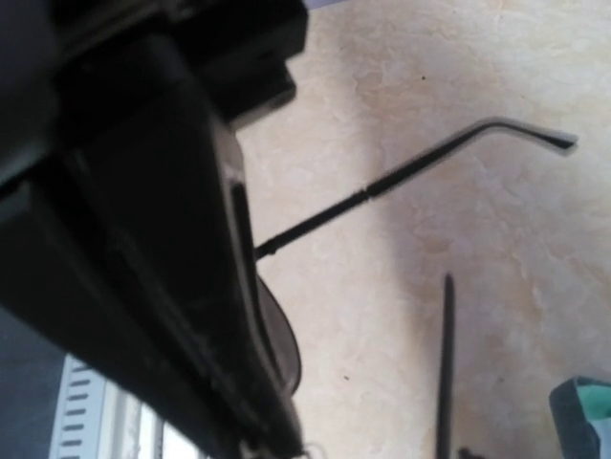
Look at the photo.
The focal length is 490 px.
Input: Is the spot at pixel [62, 263] at a shallower depth than the spot at pixel [421, 206]? Yes or no?
Output: yes
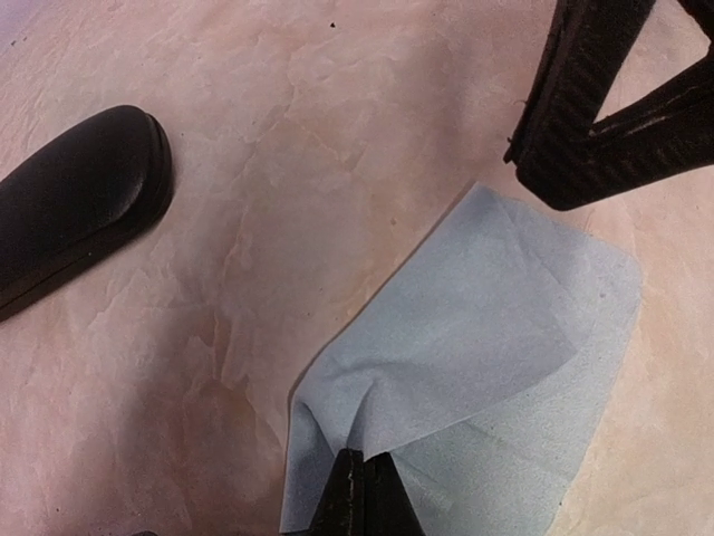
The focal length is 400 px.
Input: Is the spot at pixel [129, 413] at a shallower depth than the spot at pixel [366, 506]? Yes or no?
Output: no
